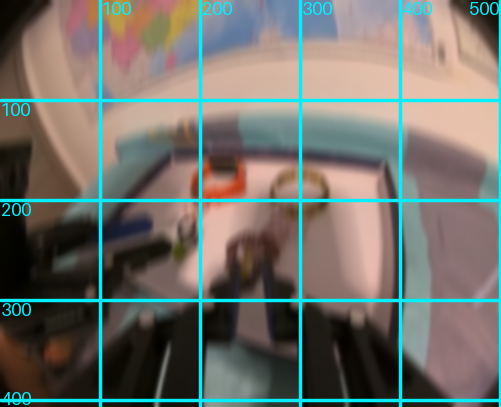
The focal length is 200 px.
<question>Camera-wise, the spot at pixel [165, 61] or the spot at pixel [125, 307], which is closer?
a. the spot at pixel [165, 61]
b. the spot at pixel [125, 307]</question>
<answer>b. the spot at pixel [125, 307]</answer>
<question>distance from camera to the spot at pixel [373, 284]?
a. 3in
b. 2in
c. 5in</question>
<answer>c. 5in</answer>
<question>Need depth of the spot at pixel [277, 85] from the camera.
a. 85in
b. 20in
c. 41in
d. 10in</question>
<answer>d. 10in</answer>
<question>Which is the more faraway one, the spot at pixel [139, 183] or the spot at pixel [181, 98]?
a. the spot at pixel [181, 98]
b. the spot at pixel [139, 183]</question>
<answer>a. the spot at pixel [181, 98]</answer>
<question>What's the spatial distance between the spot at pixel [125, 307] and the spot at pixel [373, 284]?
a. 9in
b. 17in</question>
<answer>a. 9in</answer>
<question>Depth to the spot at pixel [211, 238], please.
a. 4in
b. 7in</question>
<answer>b. 7in</answer>
